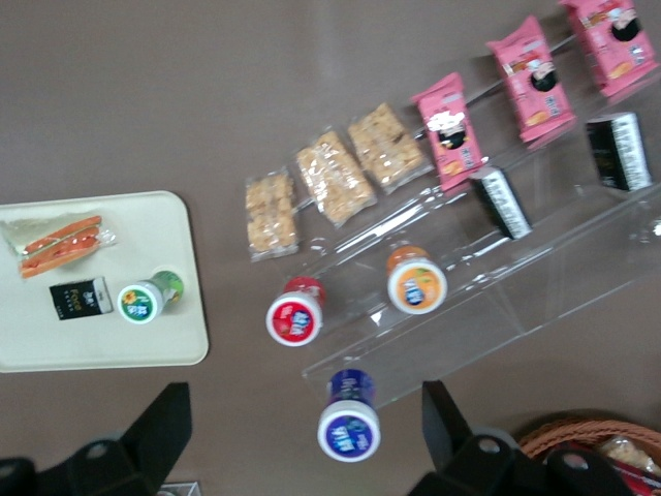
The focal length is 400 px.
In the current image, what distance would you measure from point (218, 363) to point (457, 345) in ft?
1.19

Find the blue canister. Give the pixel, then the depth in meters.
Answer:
[349, 422], 0.357 meters

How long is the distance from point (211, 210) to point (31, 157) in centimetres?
27.8

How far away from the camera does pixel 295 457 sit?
0.64 metres

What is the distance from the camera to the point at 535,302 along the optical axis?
21.78 inches

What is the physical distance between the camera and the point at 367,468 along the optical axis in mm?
631

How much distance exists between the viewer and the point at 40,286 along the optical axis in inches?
24.10

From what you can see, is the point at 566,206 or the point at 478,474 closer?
the point at 478,474

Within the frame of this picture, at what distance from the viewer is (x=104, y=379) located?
2.098ft

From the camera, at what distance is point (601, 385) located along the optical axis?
0.57 metres

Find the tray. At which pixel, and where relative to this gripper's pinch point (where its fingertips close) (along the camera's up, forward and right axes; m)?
(93,348), offset (-0.106, 0.471, -0.374)

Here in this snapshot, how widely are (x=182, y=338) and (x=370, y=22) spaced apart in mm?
519

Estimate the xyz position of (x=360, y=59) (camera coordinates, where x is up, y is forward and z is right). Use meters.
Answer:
(0.244, 0.510, 0.033)

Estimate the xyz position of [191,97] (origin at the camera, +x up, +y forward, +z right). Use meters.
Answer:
(0.206, 0.539, -0.195)

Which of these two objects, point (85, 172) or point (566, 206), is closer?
point (566, 206)

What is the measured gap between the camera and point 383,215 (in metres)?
0.54

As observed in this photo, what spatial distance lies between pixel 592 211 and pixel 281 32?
0.47 meters

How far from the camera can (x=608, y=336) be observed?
55.5 centimetres

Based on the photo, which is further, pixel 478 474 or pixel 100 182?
pixel 100 182
